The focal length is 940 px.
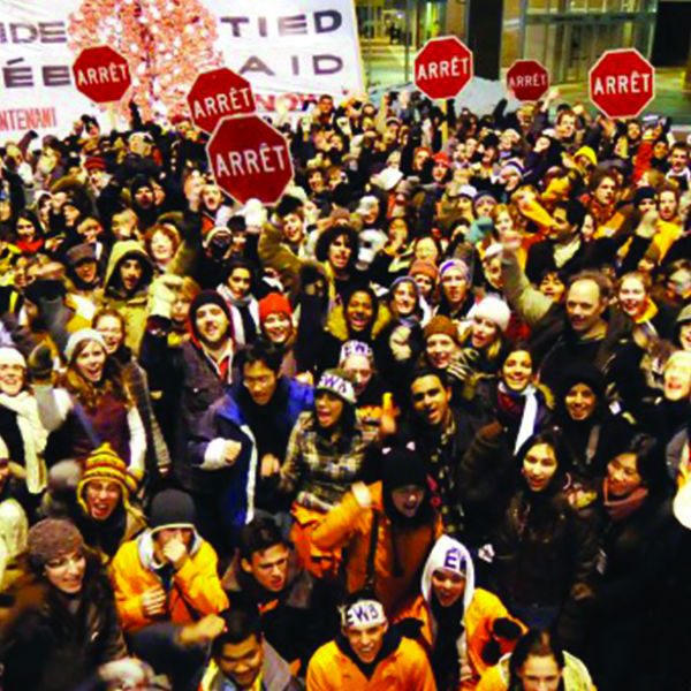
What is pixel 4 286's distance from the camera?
6.02 metres

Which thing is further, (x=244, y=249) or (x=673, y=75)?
(x=673, y=75)

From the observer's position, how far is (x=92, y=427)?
441cm

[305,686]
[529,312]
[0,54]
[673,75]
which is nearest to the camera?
[305,686]

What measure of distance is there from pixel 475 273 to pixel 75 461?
3.64 metres

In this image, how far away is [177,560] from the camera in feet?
12.0

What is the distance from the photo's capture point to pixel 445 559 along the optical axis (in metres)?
3.73

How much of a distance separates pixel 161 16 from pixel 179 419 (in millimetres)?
11844

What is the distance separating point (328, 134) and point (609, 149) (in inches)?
141

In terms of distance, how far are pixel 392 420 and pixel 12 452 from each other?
1792mm

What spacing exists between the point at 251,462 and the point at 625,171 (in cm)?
619

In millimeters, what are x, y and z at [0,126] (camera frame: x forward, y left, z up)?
(15125, 5569, 3542)

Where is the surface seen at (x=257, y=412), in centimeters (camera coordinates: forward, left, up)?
(446, 42, -32)

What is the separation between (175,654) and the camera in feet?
11.4

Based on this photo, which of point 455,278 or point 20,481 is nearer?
point 20,481

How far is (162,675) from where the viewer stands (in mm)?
3391

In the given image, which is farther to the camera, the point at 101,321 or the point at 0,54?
the point at 0,54

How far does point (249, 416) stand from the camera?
448 cm

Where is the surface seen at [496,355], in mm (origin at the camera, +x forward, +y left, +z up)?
(4965, -803, -52)

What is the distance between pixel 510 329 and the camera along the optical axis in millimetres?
5883

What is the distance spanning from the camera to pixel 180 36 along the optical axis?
49.9 feet

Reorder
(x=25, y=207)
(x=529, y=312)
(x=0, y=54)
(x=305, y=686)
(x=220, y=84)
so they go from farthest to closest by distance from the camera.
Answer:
(x=0, y=54), (x=25, y=207), (x=220, y=84), (x=529, y=312), (x=305, y=686)

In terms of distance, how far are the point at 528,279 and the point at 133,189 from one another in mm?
3696
